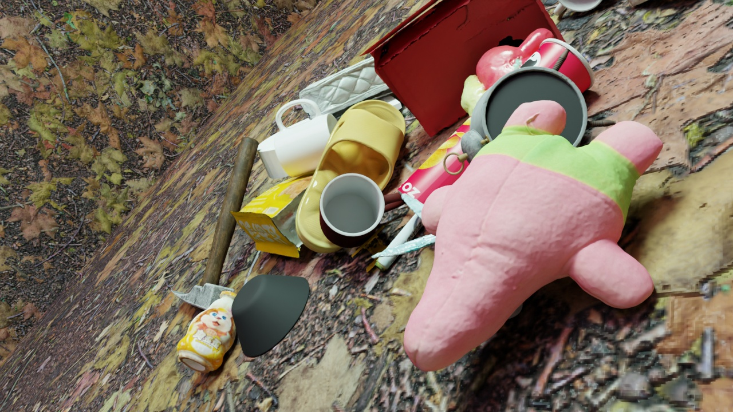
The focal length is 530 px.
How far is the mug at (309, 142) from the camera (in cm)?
81.0
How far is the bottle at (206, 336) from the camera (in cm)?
71.7
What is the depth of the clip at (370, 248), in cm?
61.5
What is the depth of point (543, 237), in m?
0.343
